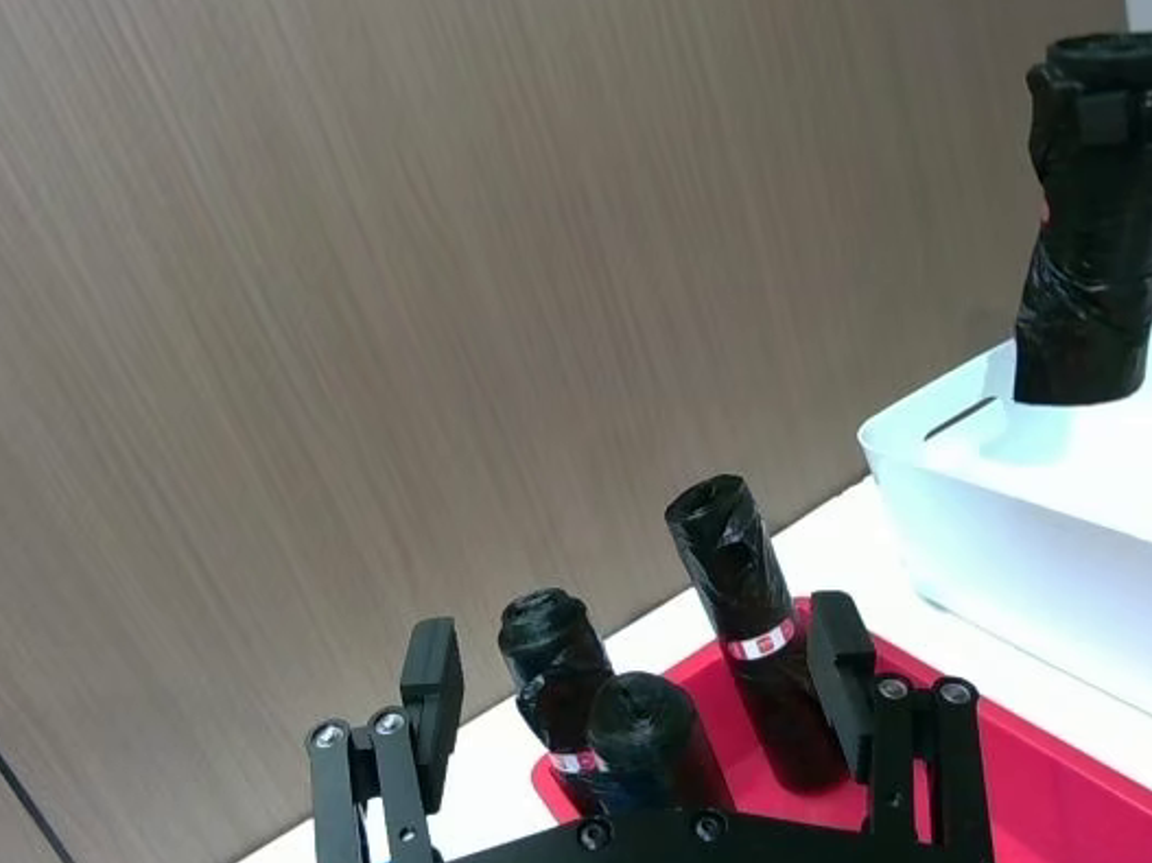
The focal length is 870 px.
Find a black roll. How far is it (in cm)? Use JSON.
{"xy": [713, 516], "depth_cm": 39.6}
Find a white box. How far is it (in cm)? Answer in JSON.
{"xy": [1115, 536], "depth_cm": 37.3}
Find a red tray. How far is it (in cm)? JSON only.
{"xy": [1072, 822], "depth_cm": 33.6}
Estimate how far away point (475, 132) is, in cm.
52.7
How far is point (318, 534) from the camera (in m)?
0.512
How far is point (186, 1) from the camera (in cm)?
45.0
